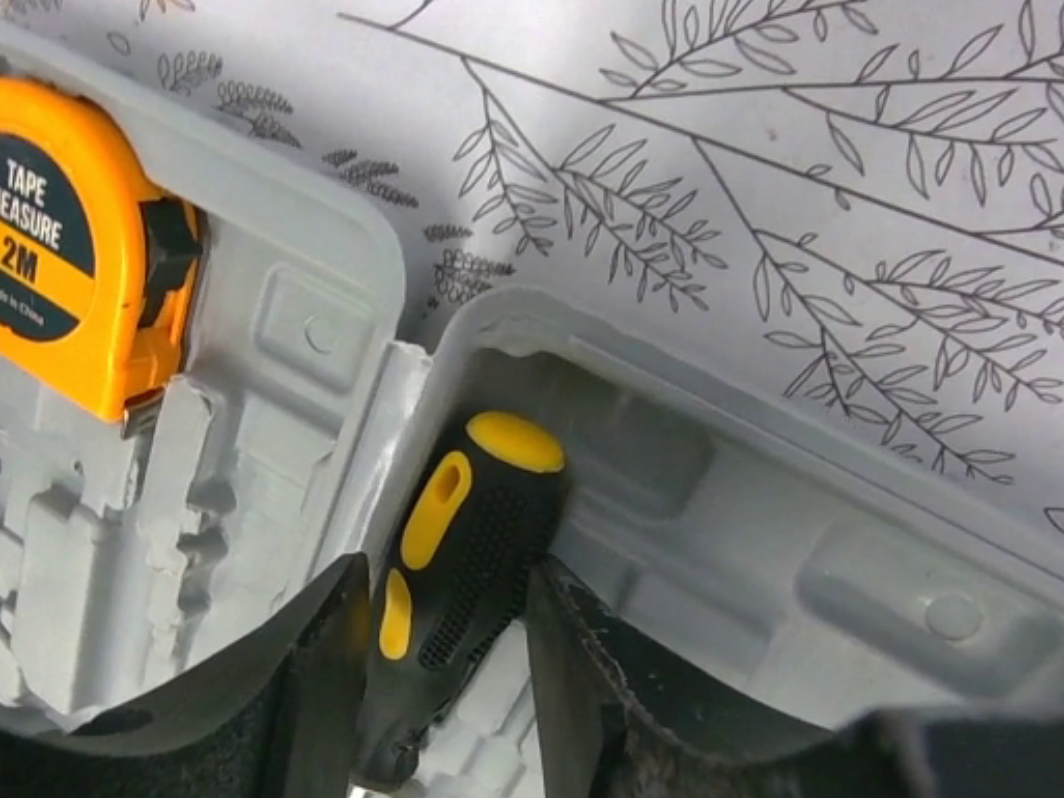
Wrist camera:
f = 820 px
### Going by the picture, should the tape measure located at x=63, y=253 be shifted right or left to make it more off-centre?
Left

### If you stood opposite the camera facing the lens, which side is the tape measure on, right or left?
Right

